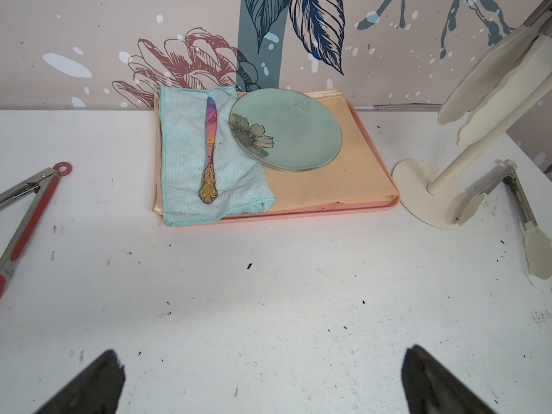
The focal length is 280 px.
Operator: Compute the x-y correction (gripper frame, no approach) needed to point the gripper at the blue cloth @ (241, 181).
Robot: Left 2.3 cm / down 7.0 cm.
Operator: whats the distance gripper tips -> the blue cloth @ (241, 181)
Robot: About 32.3 cm.
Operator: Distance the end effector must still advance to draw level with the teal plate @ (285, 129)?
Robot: About 44.2 cm.
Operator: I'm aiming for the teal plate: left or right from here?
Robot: Right.
